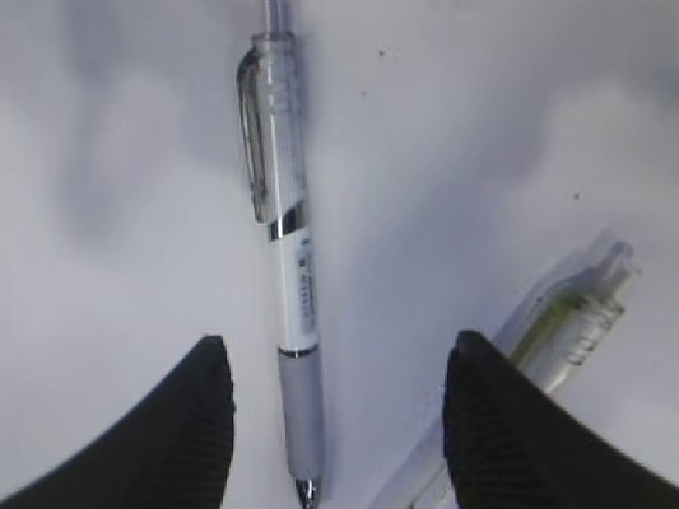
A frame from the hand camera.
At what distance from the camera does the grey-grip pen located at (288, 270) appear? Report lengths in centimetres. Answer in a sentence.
The grey-grip pen located at (288, 270) appears at a camera distance of 17.1cm.
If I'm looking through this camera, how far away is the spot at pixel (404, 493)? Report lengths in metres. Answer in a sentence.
In camera coordinates, the spot at pixel (404, 493) has a depth of 0.195m.
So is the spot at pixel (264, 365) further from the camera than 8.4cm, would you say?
yes
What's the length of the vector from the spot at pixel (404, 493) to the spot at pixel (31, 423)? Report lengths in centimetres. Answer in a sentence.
The distance from the spot at pixel (404, 493) to the spot at pixel (31, 423) is 11.8cm.
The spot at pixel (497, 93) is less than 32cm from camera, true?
yes
